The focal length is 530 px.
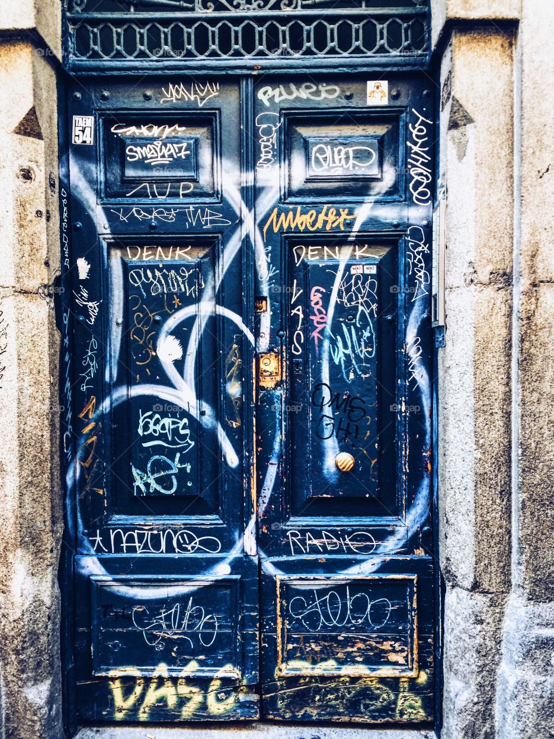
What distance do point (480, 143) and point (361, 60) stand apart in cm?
79

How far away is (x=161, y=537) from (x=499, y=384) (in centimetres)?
190

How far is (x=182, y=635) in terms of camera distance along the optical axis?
287 centimetres

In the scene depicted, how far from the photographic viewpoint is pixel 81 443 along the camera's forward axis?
2.90 meters

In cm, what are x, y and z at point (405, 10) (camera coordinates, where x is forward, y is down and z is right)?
(277, -185, 66)

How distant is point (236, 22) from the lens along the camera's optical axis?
2812 millimetres

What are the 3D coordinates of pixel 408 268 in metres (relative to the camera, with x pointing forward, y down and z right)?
(2.84, -0.53, 0.70)

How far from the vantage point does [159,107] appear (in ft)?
9.32

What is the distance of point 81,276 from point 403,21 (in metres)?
2.15

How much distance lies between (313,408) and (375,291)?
0.71 m

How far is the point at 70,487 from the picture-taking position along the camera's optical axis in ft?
9.45

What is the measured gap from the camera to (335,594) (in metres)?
2.85

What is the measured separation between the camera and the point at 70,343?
289 centimetres

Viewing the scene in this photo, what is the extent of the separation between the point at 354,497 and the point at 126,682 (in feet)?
5.21

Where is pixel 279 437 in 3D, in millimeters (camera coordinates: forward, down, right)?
(2869, 363, 16)

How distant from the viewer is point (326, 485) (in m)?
2.87

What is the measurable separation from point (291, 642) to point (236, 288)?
75.6 inches

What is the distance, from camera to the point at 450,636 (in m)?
2.60
